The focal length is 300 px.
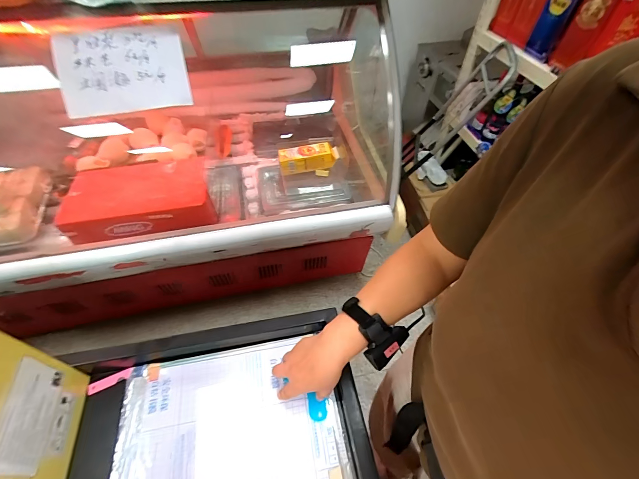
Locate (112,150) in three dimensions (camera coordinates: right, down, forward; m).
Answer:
(-0.763, -0.330, 1.113)

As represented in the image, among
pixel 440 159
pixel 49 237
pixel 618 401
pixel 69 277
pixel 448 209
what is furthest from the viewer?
pixel 440 159

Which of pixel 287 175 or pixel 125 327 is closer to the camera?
pixel 287 175

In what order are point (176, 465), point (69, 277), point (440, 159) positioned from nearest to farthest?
1. point (176, 465)
2. point (69, 277)
3. point (440, 159)

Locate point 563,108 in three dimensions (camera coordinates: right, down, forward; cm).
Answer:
(17.0, -9.1, 20.7)

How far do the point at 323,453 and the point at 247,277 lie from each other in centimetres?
90.0

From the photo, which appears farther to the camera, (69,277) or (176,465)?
(69,277)

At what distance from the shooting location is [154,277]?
3.806ft

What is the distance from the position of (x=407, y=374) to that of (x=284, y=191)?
2.664 ft

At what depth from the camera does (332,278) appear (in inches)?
57.87

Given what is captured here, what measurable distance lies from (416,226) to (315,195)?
2.338 feet

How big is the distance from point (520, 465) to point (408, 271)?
9.48 inches

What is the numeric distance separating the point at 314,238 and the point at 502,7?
99.3 centimetres

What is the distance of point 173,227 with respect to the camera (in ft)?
2.983

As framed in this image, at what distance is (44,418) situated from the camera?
42.6 cm

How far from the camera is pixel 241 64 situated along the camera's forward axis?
47.38 inches

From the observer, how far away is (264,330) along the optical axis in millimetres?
558

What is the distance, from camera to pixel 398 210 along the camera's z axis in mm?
979

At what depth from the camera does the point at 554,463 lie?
0.574ft

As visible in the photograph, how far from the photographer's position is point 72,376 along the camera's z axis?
0.519 m

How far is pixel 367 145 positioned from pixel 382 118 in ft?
0.366

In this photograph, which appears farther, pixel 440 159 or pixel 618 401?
pixel 440 159

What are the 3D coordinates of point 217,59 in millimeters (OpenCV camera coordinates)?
(-388, -692, 1148)
